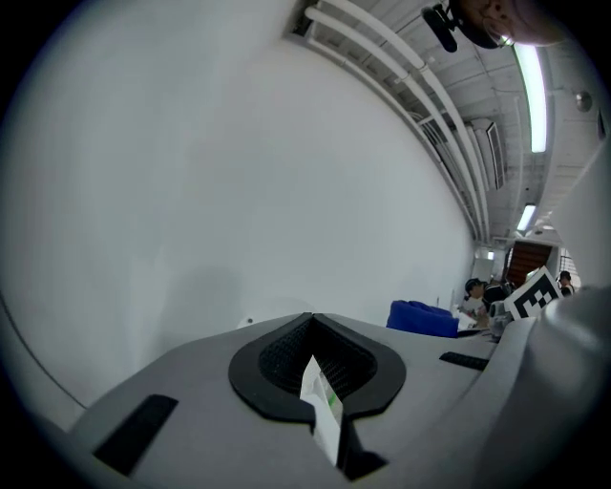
- Estimate the camera's range to the point at <215, 185>. Answer in a sentence.
- Measured from the camera, the point at <215, 185> is 22.4 inches away.
- Which has the lower depth value, the point at <194, 246> or the point at <423, 140>? Answer in a sentence.
- Of the point at <194, 246> and the point at <423, 140>, the camera is closer to the point at <194, 246>.
- Measure the straight-line distance from the point at <396, 307> to the point at <389, 287>. Answer in a sentence.
- Measured in 3D, the distance from the point at <396, 307> to the point at <389, 287> is 46.5 inches.
- Estimate how far from the lens the point at <371, 314> is. Answer in a sentence.
- The camera is separated from the point at <371, 314> by 43.9 inches.
